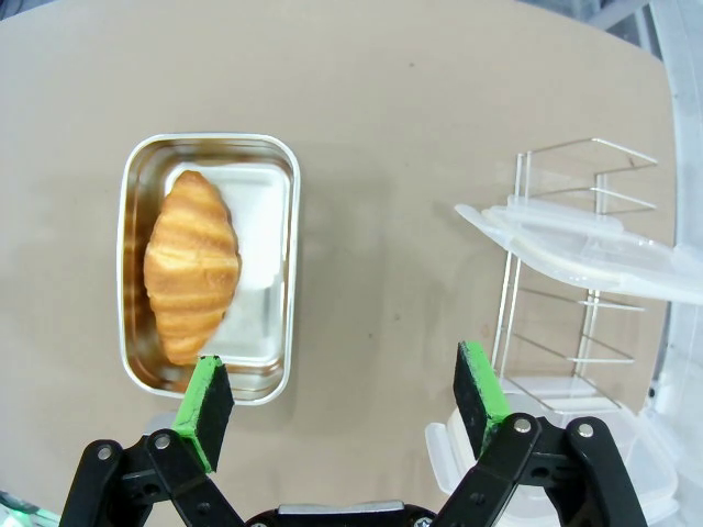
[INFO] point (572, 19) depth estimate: 12.6 in
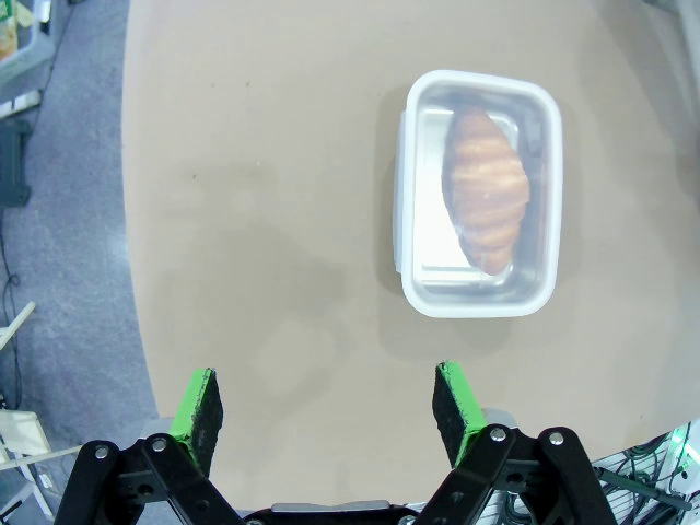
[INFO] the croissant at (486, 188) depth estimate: 13.5 in
